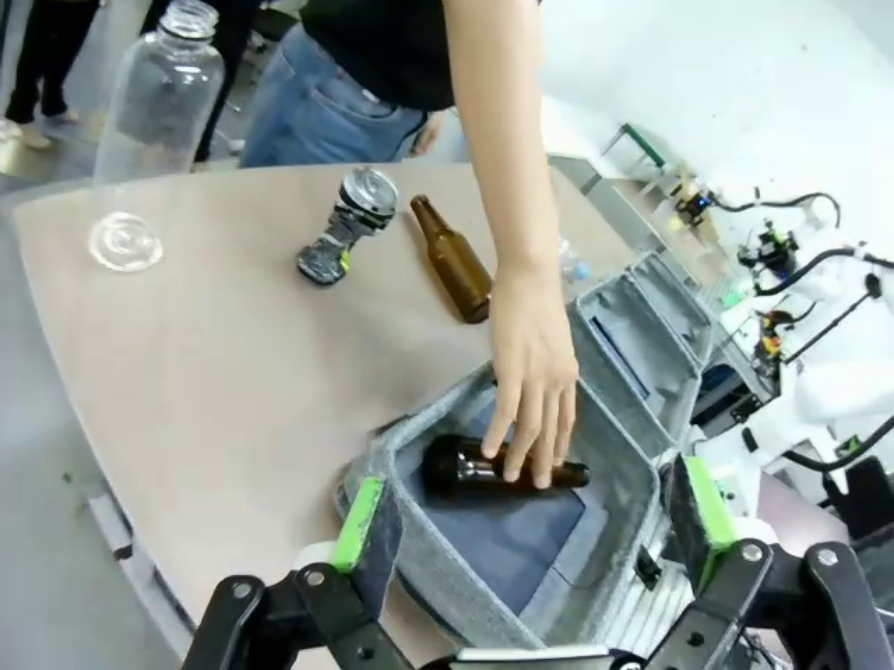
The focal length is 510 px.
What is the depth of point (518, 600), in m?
0.411
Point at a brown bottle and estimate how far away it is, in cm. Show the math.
Pixel: (461, 271)
Opposite edges: (434, 266), (470, 246)
Size in the image = sqrt((470 - 434)^2 + (266 - 246)^2) = 41 px
Real size: about 5.1 cm
Depth = focal length * real size / size in the image = 510 * 5.1 / 41 = 63.4 cm
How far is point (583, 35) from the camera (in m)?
2.477
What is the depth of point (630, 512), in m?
0.496
